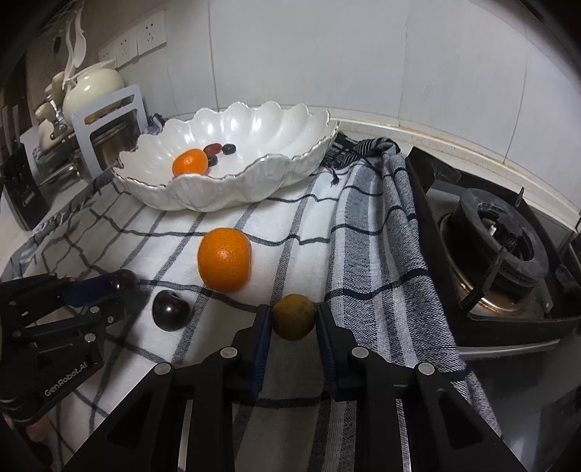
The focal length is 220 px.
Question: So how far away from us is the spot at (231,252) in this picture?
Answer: Somewhere near 14 cm.

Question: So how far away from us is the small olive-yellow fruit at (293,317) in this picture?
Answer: Somewhere near 12 cm.

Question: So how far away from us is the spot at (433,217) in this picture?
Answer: Somewhere near 14 cm.

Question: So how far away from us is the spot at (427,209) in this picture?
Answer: Somewhere near 15 cm.

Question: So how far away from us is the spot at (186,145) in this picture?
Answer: Somewhere near 31 cm.

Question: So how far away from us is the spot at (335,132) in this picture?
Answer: Somewhere near 21 cm.

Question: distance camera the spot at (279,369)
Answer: It's 12 cm away.

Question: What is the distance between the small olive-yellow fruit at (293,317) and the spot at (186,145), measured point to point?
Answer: About 33 cm apart.

